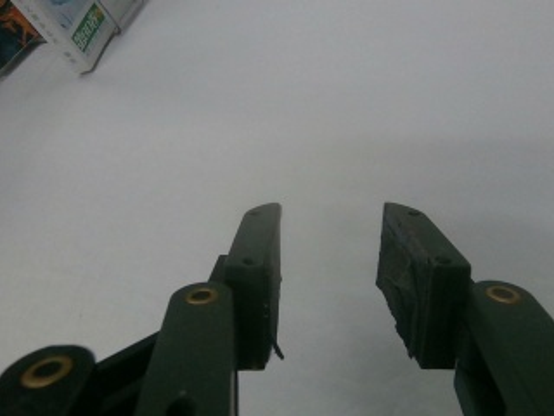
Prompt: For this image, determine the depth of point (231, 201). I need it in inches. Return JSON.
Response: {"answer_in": 7.5}

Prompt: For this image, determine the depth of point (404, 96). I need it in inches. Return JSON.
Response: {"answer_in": 7.3}

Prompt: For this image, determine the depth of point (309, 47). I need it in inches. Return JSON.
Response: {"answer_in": 9.2}

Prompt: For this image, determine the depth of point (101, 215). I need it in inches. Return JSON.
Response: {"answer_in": 8.6}

